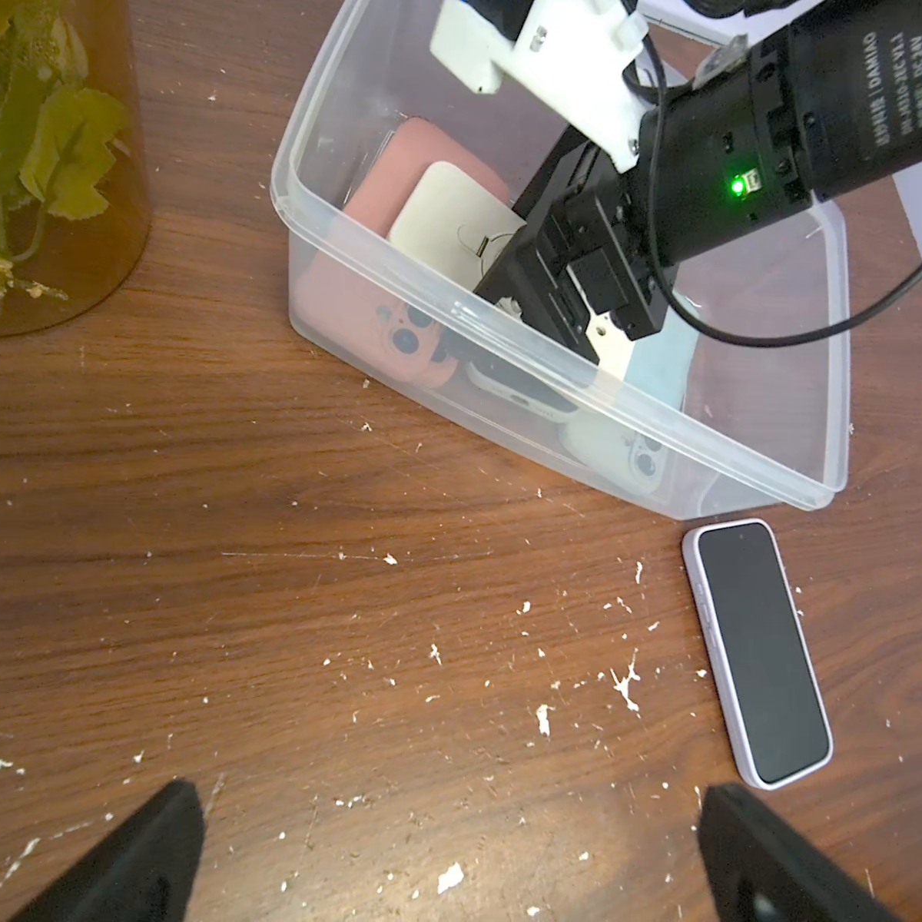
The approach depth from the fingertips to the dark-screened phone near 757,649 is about 7.5 inches.
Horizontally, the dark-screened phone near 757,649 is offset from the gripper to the right.
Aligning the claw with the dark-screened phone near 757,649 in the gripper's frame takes 7.9 inches to the right and 5.7 inches down.
